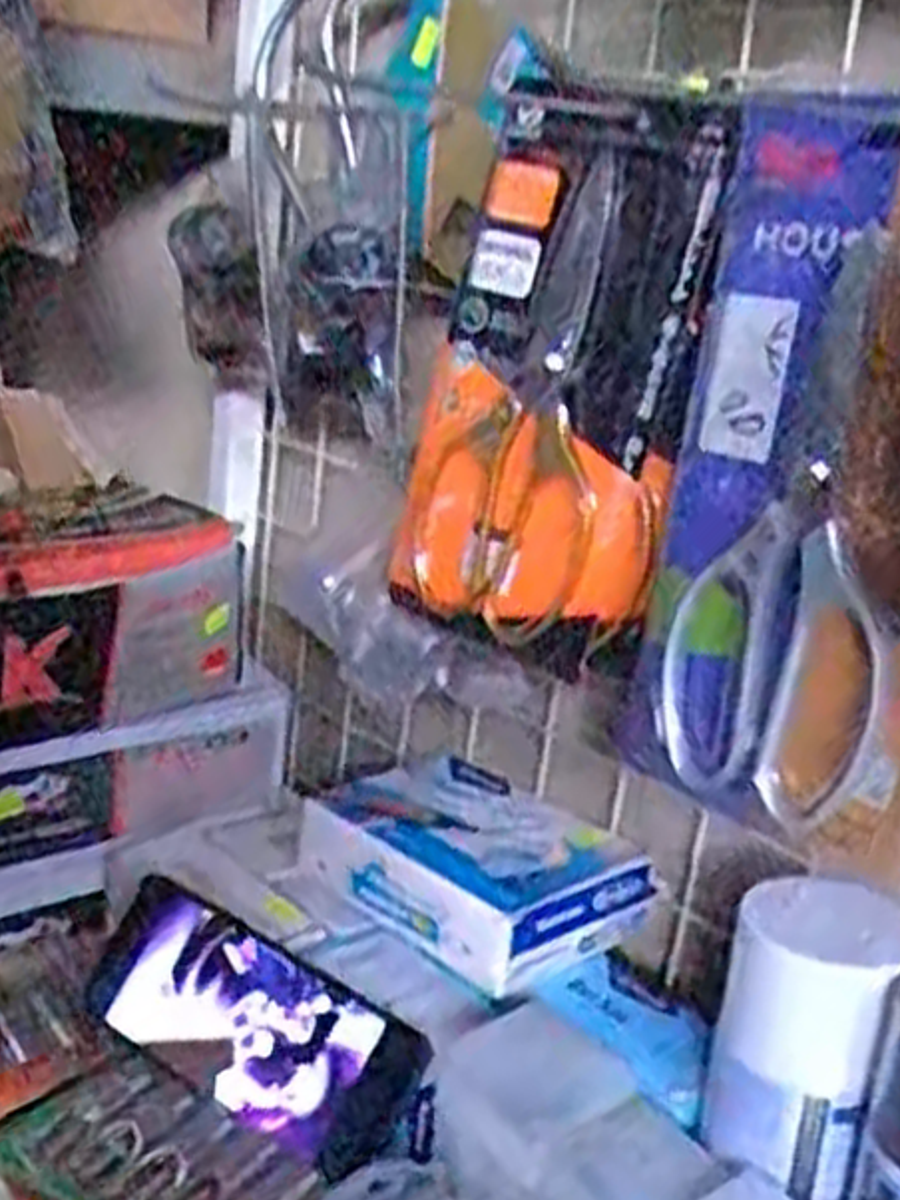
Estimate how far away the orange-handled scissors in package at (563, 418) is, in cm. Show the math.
Endpoints: (666, 94), (536, 666)
Actual size ≈ 25.2 cm
Apparent size = √((666 - 536)² + (666 - 94)²) = 587 px
Focal length ≈ 1420 px
Depth = focal length × actual size / apparent size = 1420 × 25.2 / 587 = 61.0 cm
